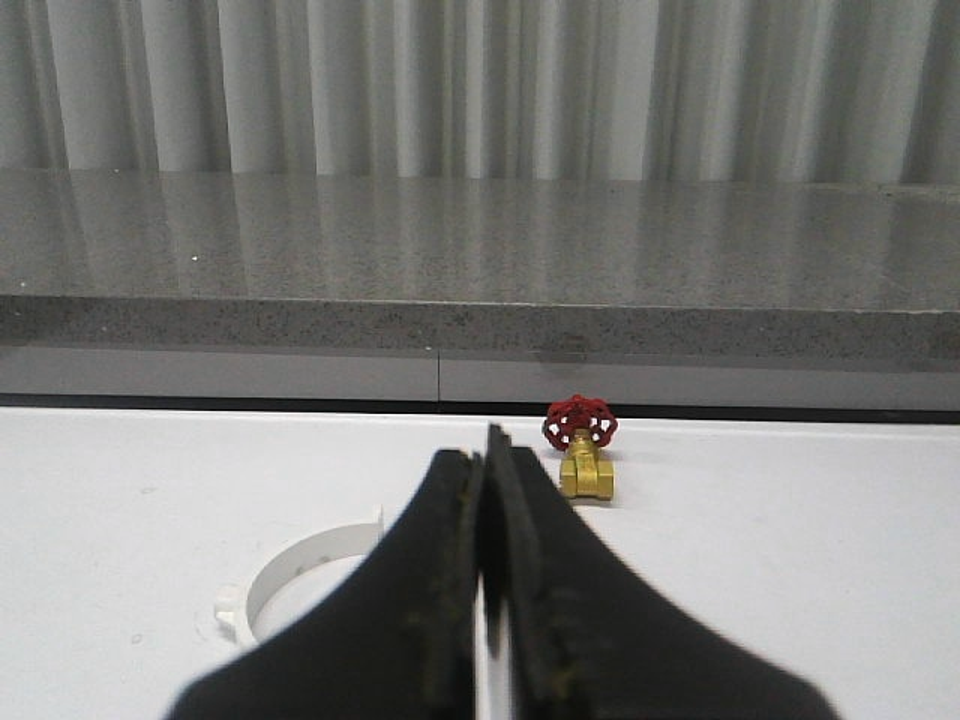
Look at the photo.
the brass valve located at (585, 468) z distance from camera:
48 cm
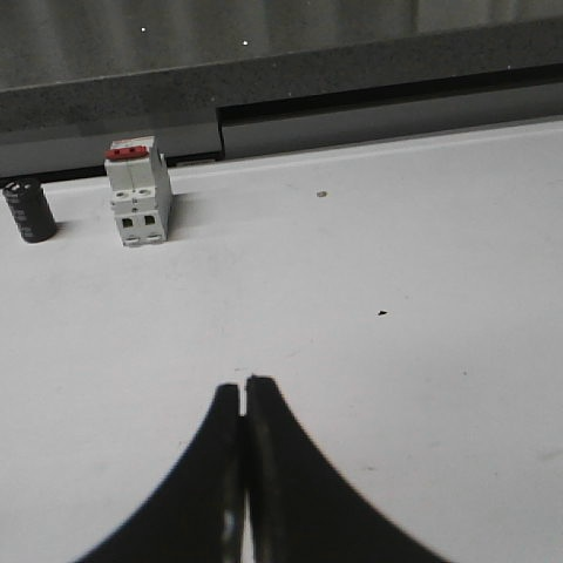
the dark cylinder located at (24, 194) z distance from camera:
46 cm
